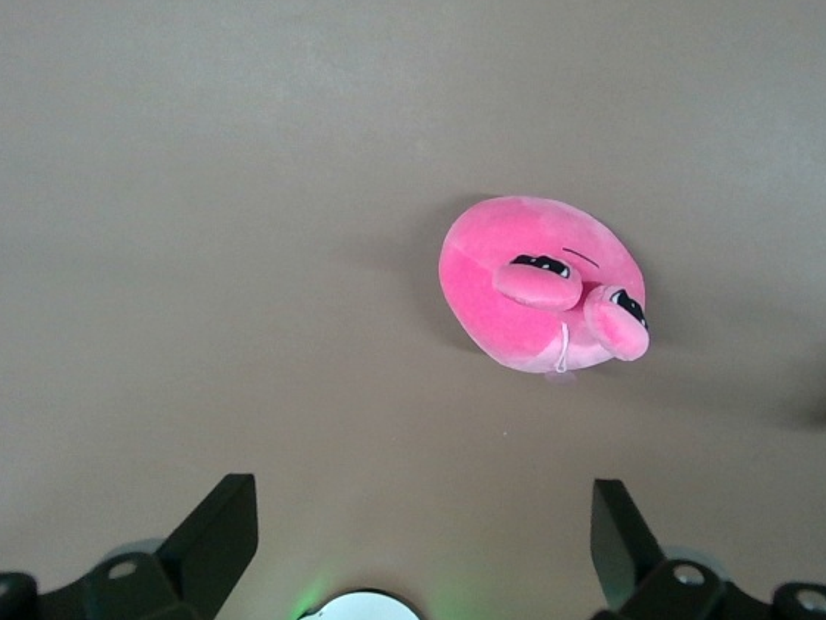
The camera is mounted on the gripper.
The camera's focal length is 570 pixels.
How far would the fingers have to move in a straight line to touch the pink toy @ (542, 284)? 26.1 centimetres
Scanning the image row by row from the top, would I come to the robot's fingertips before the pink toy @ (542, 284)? no
